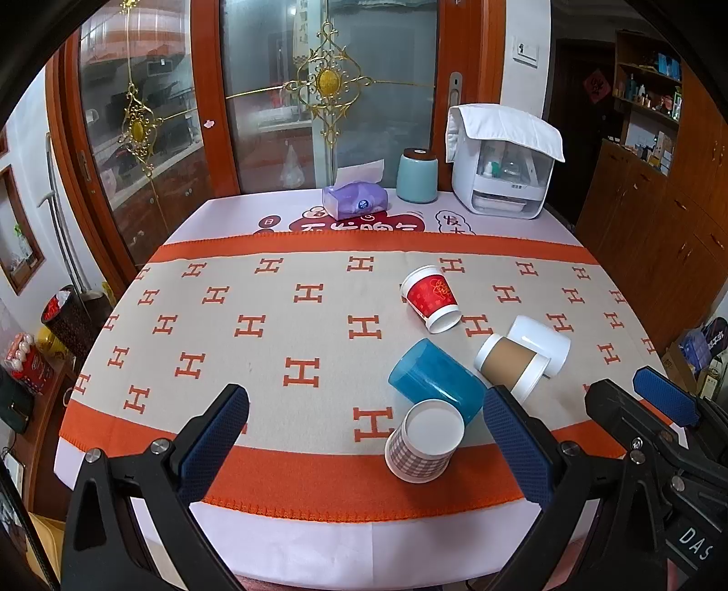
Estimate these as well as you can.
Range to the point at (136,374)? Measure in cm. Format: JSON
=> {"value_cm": 32.2}
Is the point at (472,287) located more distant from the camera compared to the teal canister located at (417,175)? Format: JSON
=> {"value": false}
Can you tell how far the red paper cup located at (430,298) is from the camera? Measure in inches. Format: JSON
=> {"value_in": 14.4}
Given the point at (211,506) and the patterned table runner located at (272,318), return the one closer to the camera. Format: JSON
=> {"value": "point at (211,506)"}
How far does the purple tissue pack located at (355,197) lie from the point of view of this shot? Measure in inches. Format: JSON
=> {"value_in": 23.8}
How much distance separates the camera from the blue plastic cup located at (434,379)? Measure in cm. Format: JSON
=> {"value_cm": 27.7}
